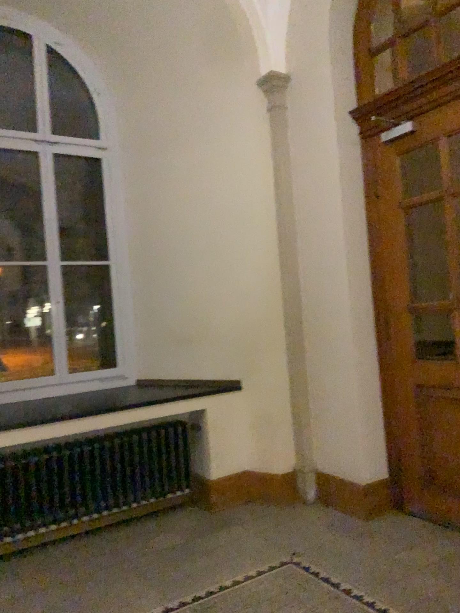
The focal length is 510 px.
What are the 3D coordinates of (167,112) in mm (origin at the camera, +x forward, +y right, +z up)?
(4457, -532, 1626)

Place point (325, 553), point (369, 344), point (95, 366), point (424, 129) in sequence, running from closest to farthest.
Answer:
point (325, 553)
point (424, 129)
point (369, 344)
point (95, 366)

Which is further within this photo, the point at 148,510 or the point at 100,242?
the point at 100,242

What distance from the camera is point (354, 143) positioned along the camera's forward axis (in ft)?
12.2

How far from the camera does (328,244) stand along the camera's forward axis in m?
3.73

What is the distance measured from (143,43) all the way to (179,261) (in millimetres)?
1895

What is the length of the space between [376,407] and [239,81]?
8.92 feet

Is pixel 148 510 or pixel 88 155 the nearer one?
pixel 148 510

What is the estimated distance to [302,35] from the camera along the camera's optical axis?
3.83 meters

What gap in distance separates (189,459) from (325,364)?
129 cm

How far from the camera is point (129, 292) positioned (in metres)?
4.70

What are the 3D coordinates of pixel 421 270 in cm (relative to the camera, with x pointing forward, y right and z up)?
(344, 129, 20)

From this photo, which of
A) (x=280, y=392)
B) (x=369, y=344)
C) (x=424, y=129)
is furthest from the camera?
(x=280, y=392)

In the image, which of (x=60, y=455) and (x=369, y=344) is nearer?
(x=60, y=455)

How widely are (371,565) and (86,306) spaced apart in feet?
9.91

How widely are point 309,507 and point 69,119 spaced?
3.82 m

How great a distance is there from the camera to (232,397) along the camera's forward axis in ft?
13.2

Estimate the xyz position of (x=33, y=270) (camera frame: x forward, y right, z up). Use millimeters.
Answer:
(4332, -1648, 247)

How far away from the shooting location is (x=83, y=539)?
3.49m

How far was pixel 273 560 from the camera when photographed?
2.97 meters

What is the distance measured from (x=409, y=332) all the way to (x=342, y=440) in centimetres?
94

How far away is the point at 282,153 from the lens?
405cm

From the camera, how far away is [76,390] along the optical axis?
4375 millimetres
